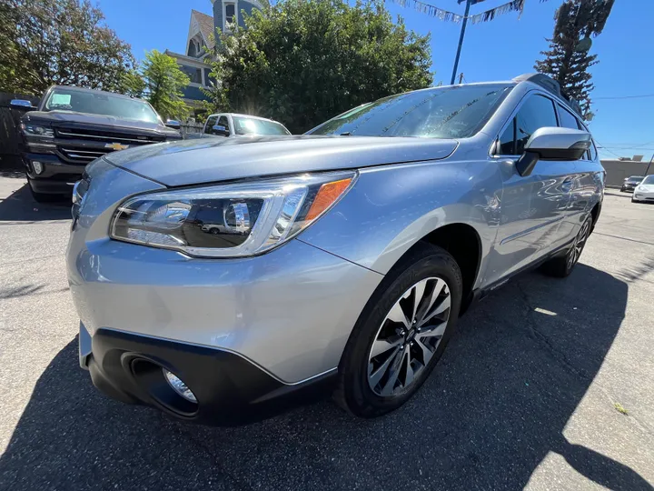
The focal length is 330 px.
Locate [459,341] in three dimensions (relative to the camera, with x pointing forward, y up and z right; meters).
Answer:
(2.32, -0.67, 0.92)

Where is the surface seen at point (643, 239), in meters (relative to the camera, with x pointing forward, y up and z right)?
(6.77, 0.12, 6.46)

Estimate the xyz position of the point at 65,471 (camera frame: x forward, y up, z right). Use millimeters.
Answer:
(1228, -835, -966)

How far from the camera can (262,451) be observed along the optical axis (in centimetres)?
138

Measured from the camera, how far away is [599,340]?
2521mm

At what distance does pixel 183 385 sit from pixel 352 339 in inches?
24.2

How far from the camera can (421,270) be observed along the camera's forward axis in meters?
1.42

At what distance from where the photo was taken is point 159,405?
3.70 feet

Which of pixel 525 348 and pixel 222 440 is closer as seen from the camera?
pixel 222 440

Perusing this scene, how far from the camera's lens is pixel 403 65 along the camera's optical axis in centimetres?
1315

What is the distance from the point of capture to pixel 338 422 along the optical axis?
156 cm

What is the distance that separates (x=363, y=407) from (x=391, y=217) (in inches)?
32.8

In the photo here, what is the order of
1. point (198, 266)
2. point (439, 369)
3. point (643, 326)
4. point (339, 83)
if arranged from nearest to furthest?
point (198, 266)
point (439, 369)
point (643, 326)
point (339, 83)

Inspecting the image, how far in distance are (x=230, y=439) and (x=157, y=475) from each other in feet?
0.93

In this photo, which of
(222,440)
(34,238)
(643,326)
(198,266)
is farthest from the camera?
(34,238)

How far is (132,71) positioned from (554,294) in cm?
1775

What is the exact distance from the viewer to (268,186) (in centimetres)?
110

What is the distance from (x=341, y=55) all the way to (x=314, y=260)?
1248 centimetres

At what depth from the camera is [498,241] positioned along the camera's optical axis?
1.89 metres

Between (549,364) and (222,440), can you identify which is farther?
(549,364)

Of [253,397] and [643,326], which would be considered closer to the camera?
[253,397]

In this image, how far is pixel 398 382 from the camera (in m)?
1.62

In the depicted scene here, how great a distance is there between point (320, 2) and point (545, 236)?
12979 millimetres
